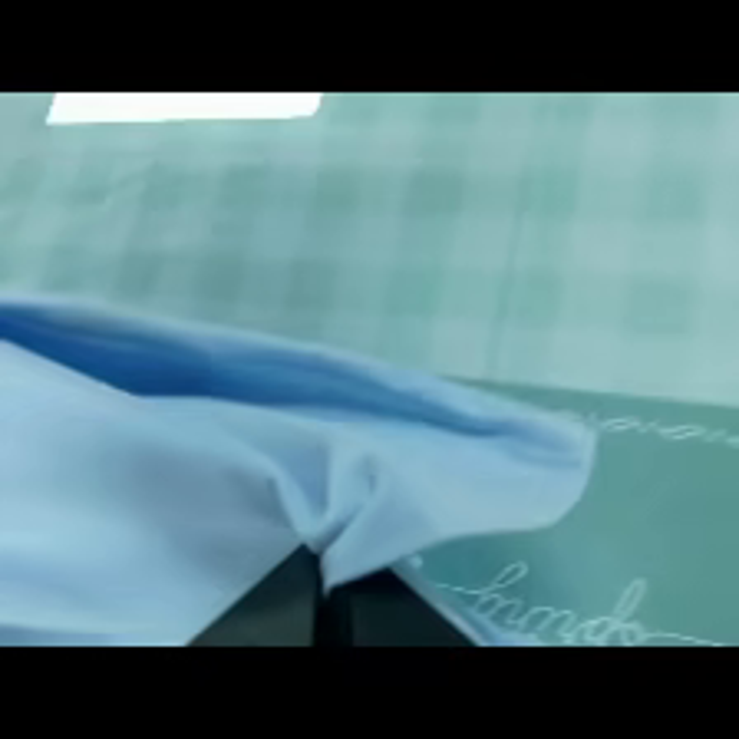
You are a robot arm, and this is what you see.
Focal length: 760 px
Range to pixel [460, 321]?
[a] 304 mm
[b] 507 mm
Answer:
[b]
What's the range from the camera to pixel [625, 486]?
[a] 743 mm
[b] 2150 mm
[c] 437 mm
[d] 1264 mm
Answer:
[c]
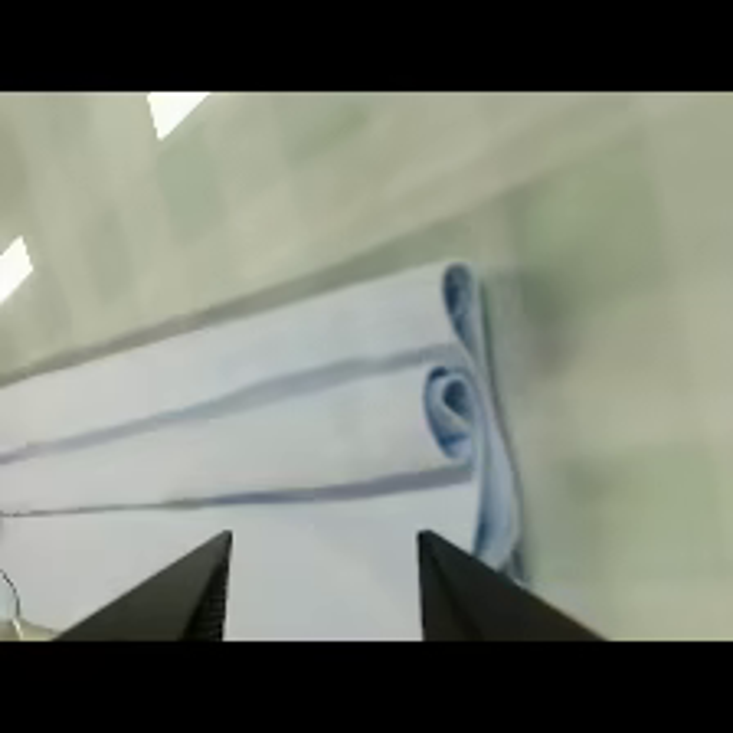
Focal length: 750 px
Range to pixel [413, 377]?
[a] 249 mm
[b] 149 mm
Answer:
[a]
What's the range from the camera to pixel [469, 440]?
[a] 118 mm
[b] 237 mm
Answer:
[b]
